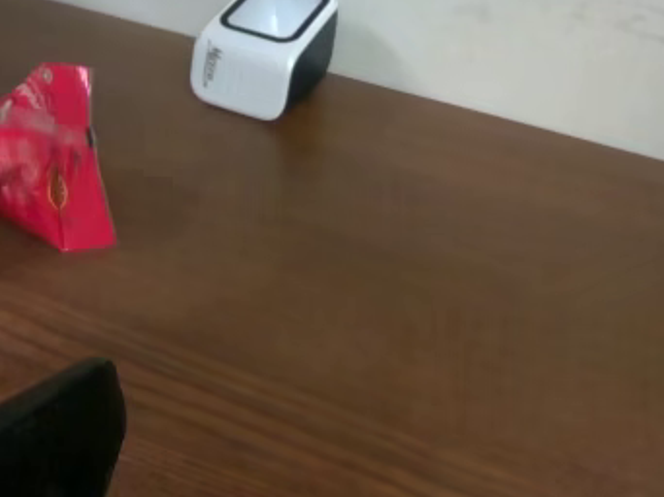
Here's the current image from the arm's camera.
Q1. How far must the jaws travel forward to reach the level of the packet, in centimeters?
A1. 21.3

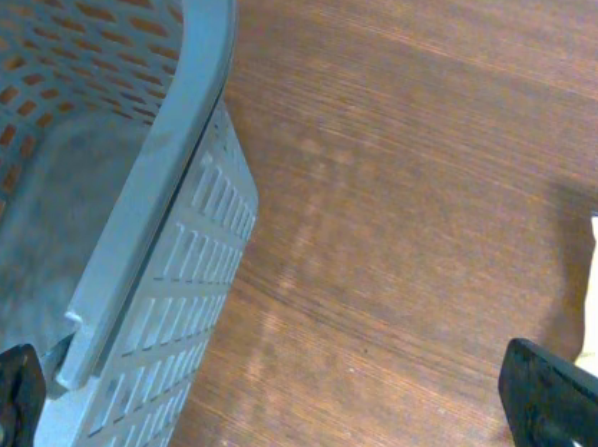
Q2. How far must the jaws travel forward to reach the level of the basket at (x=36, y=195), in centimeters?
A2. 32.7

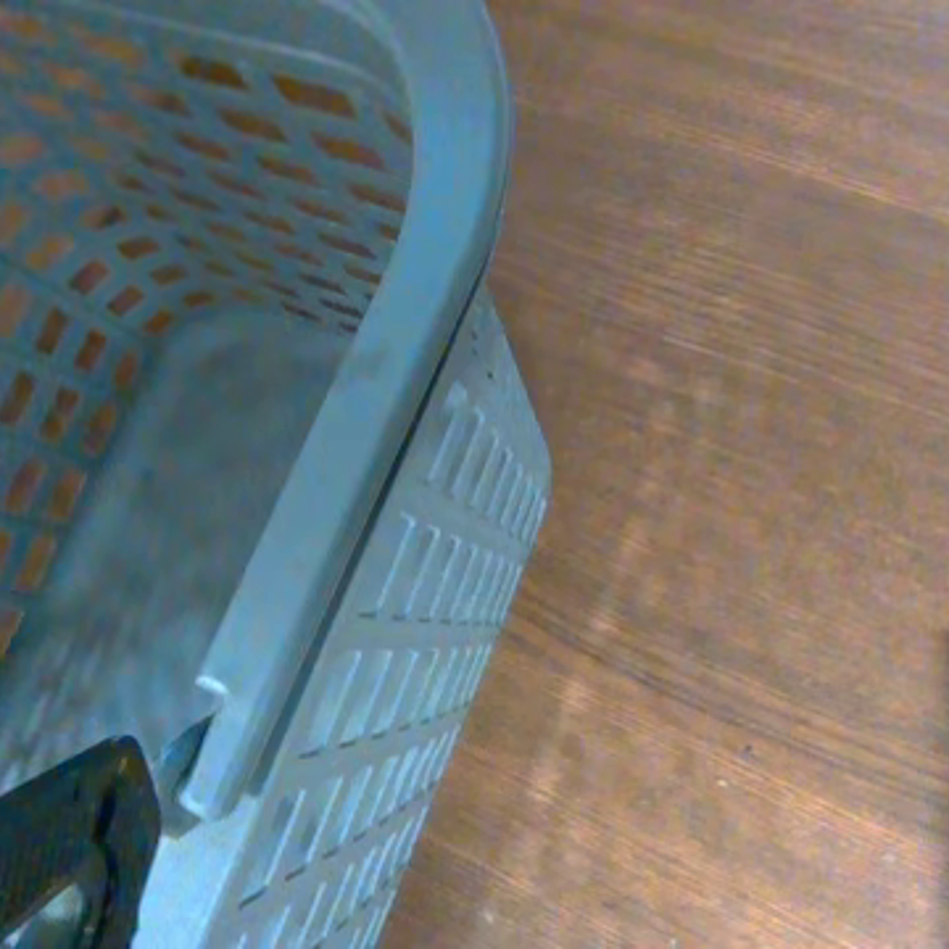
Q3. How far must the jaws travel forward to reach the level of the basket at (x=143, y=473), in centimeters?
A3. 32.4

